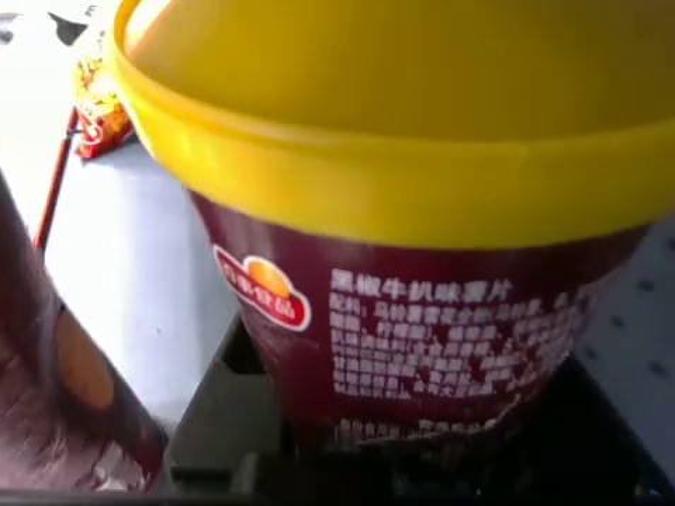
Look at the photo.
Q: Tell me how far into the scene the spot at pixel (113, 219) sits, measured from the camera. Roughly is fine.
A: 378 mm
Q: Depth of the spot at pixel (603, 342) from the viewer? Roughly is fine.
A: 193 mm
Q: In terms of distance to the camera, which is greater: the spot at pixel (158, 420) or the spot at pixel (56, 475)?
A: the spot at pixel (158, 420)
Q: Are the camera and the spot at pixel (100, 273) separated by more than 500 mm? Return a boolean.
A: false
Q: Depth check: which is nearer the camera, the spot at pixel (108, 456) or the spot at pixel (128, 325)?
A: the spot at pixel (108, 456)
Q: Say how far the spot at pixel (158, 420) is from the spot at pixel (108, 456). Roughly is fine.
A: 68 mm
